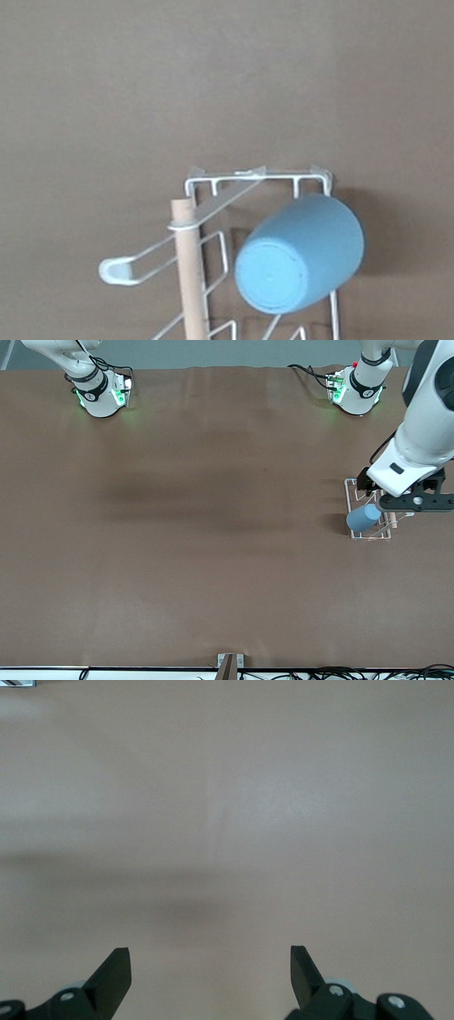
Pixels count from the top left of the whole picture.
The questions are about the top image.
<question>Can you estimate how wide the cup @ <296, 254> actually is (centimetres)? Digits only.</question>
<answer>6.7</answer>
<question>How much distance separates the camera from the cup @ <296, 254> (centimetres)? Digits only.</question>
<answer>41.7</answer>
